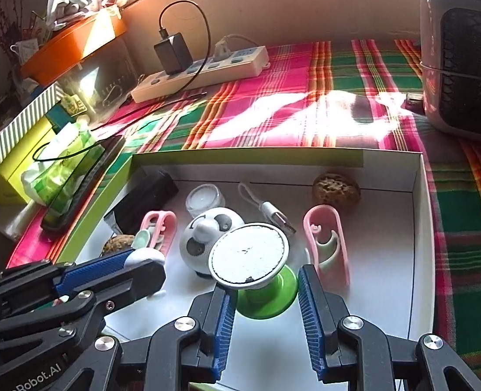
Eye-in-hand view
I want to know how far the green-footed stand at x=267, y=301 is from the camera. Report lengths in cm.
The camera is 11.1 centimeters from the green-footed stand at x=267, y=301.
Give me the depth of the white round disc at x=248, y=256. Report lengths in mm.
I'd say 105 millimeters.
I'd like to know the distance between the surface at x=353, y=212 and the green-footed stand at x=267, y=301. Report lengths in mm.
Looks like 87 millimeters.
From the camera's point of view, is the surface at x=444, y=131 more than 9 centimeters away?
yes
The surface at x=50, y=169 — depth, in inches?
Roughly 12.6 inches.
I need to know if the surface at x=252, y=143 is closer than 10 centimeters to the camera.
no
